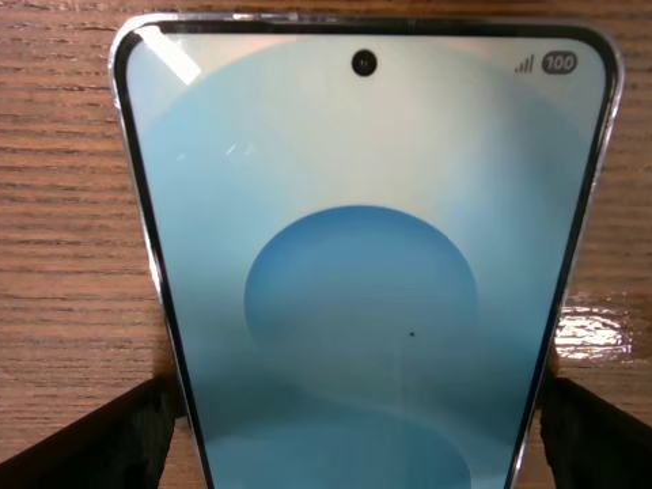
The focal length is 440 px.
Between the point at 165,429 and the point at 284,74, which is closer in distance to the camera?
the point at 284,74

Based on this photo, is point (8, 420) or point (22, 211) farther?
point (8, 420)

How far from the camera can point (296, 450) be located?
96 millimetres

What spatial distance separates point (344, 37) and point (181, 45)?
0.023 meters

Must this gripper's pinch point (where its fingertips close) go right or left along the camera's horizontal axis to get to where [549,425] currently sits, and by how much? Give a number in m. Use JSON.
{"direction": "right", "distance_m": 0.040}

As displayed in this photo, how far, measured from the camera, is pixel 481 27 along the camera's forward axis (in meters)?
0.061

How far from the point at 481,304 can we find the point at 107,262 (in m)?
0.070

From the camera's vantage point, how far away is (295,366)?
86mm

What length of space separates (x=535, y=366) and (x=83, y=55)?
3.79 inches

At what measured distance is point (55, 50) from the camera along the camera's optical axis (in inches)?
2.76

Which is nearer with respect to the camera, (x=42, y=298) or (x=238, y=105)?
(x=238, y=105)

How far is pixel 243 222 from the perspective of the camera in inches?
2.89

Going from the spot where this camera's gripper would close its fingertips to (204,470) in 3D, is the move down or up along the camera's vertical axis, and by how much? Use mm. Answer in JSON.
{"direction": "down", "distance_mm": 18}

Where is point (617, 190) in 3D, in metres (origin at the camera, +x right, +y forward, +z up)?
(0.052, 0.074, 0.010)

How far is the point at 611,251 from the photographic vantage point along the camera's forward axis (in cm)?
7.9

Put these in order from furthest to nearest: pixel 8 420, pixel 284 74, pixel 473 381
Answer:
pixel 8 420 → pixel 473 381 → pixel 284 74

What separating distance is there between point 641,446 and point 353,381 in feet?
0.160

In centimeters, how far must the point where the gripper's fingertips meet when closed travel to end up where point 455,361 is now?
2.4

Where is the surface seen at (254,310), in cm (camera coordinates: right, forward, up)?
(-1.3, 8.1, -1.2)

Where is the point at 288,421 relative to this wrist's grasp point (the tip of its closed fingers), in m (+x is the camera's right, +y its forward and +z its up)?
(-0.015, -0.002, -0.003)

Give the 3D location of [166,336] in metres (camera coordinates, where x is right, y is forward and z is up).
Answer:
(-0.033, 0.093, -0.019)

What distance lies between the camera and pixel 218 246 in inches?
2.99

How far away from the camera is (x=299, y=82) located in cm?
6.4

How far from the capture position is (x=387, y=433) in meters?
0.093

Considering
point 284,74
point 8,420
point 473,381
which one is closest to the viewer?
point 284,74
